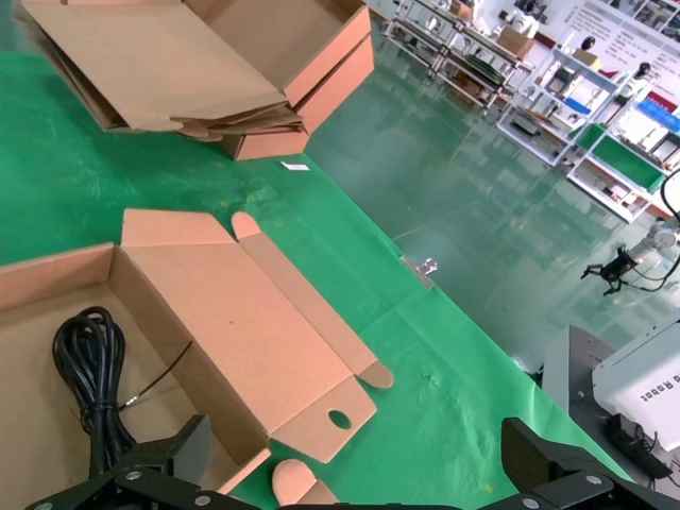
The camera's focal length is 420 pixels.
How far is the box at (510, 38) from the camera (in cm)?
514.5
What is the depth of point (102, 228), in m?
0.476
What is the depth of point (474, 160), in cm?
393.9
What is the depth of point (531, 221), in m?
3.438
